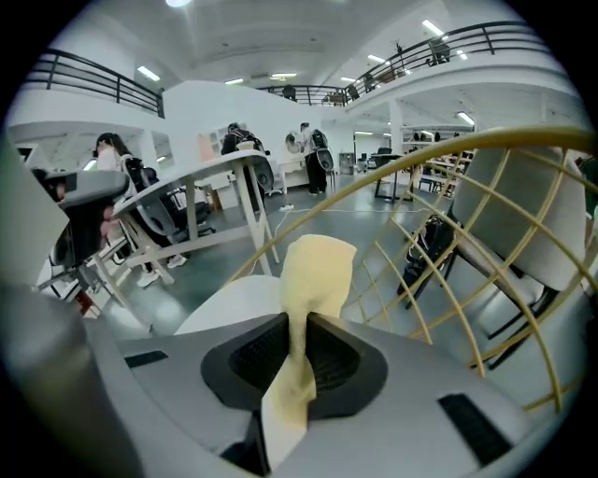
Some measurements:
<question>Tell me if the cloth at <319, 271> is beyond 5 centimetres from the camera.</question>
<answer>yes</answer>
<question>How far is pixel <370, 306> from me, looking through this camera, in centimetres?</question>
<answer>66.3</answer>
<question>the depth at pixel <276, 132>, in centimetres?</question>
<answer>306.4</answer>
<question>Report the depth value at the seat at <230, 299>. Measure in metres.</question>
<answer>0.265</answer>
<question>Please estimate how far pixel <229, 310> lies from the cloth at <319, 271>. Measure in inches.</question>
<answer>9.3</answer>
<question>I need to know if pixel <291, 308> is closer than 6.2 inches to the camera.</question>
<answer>yes</answer>
